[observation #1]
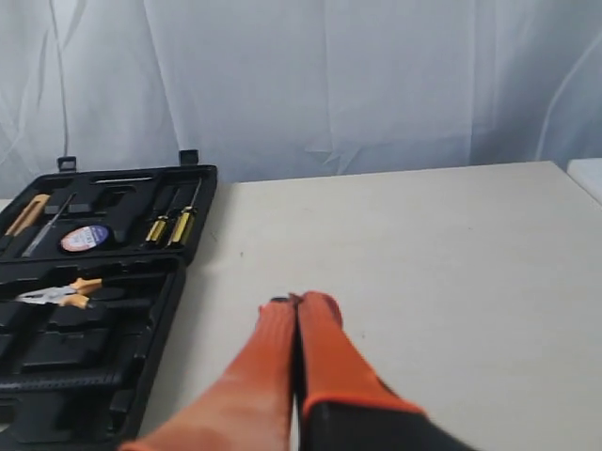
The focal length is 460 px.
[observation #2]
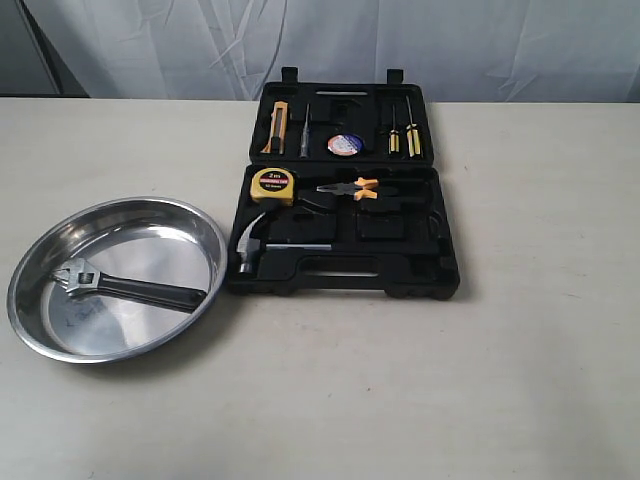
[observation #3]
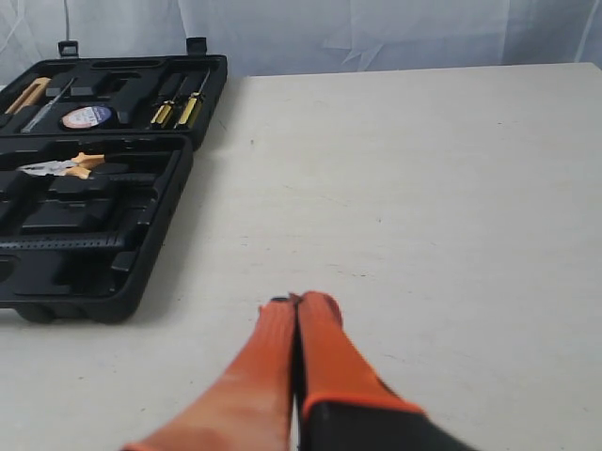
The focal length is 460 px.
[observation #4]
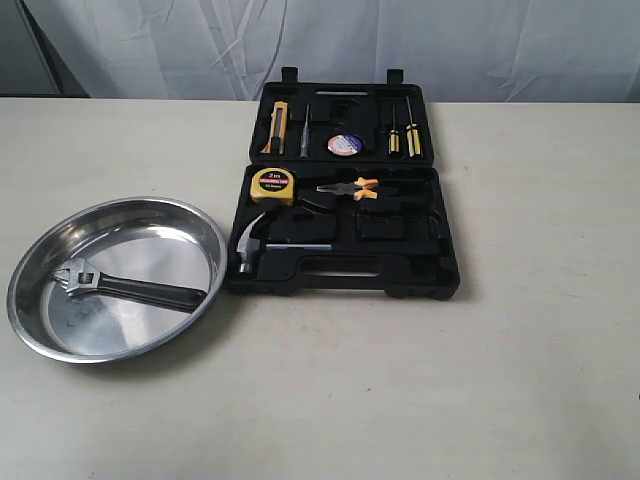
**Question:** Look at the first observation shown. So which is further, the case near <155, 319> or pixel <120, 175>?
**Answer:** pixel <120, 175>

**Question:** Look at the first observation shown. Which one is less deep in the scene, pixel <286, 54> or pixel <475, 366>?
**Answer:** pixel <475, 366>

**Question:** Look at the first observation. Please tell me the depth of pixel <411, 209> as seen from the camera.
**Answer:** 603 mm

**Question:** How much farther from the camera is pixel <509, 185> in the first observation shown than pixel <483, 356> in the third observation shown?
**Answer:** 345 mm

